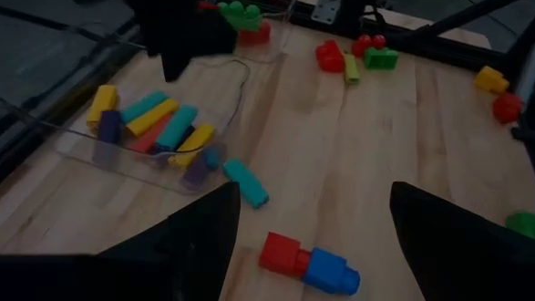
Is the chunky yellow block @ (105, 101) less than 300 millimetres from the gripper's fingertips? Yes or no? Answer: No
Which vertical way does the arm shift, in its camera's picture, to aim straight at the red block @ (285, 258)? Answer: Down
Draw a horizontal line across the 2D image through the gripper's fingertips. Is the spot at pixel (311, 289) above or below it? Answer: Below
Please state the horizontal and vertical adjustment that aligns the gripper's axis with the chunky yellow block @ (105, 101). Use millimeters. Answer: Left: 287 millimetres, down: 29 millimetres
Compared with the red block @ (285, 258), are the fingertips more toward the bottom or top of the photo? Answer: Top
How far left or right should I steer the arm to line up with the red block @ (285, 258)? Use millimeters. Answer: Left: 18 millimetres
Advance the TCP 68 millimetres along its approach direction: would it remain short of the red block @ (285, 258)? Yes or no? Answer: Yes
